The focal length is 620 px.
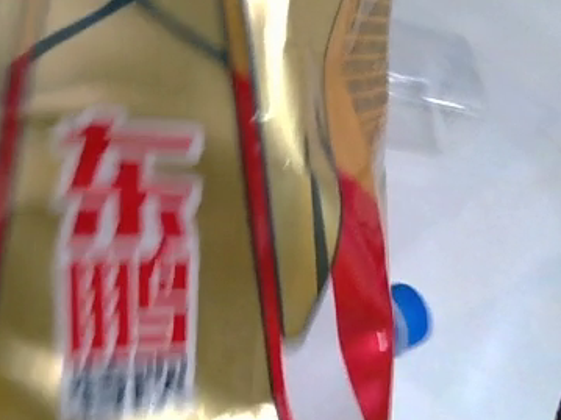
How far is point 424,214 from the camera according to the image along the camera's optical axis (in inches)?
14.19

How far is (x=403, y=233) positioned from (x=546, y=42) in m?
0.251

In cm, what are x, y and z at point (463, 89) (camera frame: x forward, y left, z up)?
(42.8, -12.4, 8.3)

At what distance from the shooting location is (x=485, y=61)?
455 mm

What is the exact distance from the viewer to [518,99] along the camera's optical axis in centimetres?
44.5

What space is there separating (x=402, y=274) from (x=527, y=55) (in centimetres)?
24.2

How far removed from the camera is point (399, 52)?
1.392 ft

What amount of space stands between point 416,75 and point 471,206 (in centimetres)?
10.0

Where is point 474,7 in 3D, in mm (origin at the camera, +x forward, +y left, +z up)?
(486, -151, 159)

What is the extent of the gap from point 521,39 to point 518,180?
145mm

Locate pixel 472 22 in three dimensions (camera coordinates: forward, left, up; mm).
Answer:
(474, -146, 143)

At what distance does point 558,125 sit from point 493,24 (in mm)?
98

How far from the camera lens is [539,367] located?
33.6 centimetres

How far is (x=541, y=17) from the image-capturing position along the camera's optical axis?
512mm

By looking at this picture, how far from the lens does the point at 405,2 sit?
0.457m

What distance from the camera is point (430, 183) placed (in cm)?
37.4

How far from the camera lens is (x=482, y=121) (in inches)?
16.52
